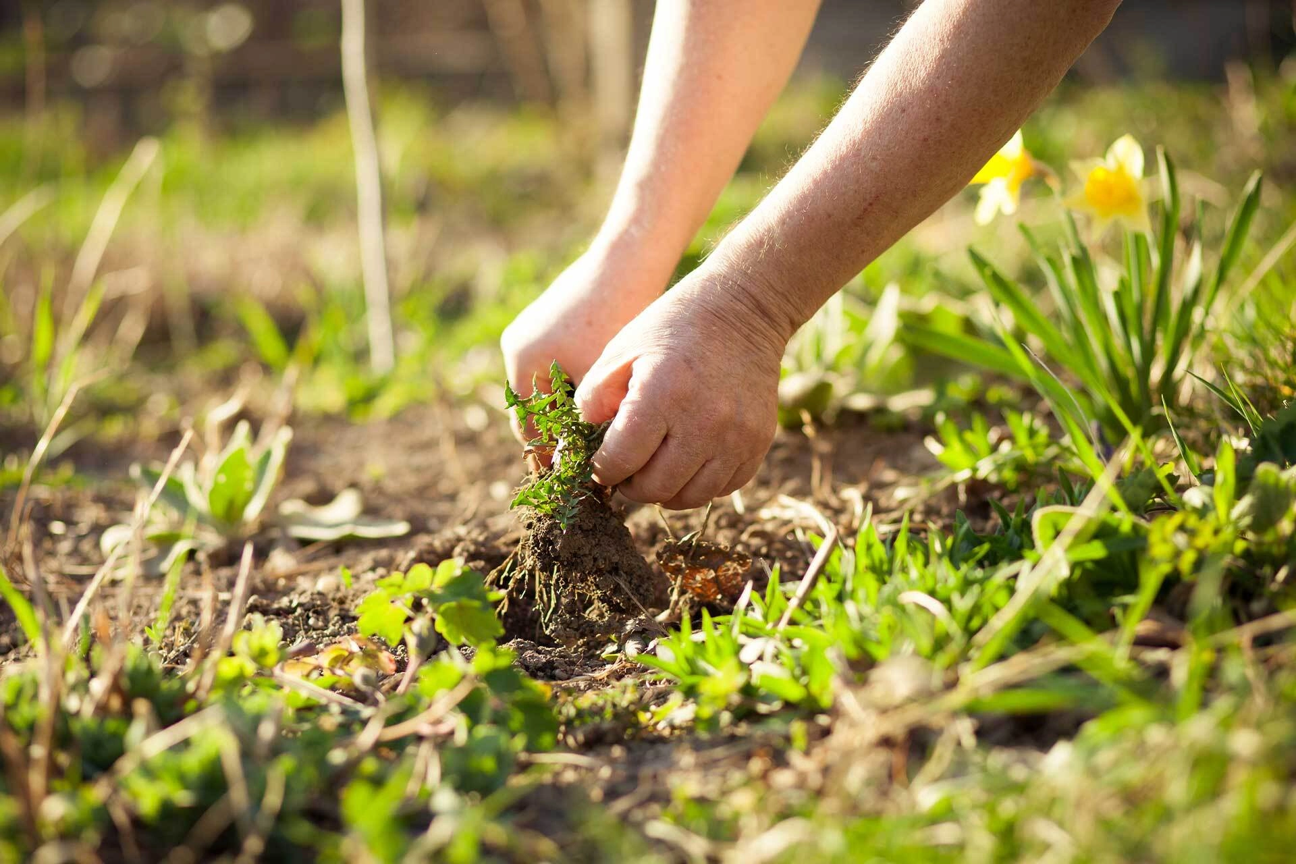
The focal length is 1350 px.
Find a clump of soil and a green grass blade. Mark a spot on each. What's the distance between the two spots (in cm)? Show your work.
Clump of soil: at (574, 578), depth ≈ 64.6 cm
Green grass blade: at (1235, 235), depth ≈ 70.7 cm
Offset across the image ≈ 38.5 cm
Depth offset = 70.7 - 64.6 = 6.1 cm
Distance = √(offset across the image² + depth offset²) = √(38.5² + 6.1²) = 39.0 cm
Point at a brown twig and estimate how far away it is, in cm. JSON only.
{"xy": [42, 453], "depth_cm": 71.0}
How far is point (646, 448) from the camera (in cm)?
59.3
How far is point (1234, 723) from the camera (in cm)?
44.6
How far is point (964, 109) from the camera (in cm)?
56.0
